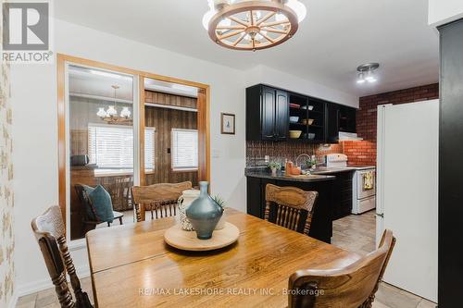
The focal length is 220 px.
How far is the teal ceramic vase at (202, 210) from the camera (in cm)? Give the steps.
Edge pixels: (205, 181), (202, 239)
Physical size ≈ 29.7 cm
Size in pixels = √((205 - 202)² + (239 - 181)²) = 58 px
Depth = focal length · physical size / size in pixels = 220 · 29.7 / 58 = 112.7 cm
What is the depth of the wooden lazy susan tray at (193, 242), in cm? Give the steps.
Edge pixels: (163, 239), (240, 235)
Physical size ≈ 40.0 cm
Size in pixels = √((240 - 163)² + (239 - 235)²) = 77 px
Depth = focal length · physical size / size in pixels = 220 · 40.0 / 77 = 114.3 cm
